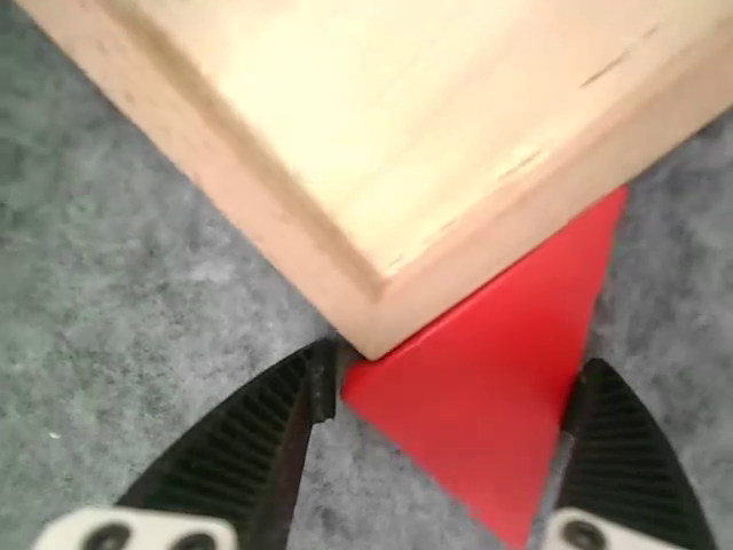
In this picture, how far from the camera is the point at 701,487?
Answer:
13.7 centimetres
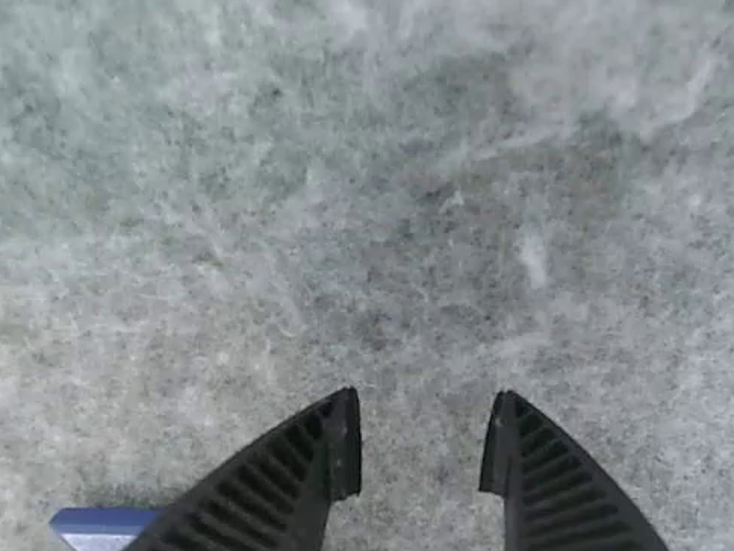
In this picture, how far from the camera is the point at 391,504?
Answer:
14.0 centimetres
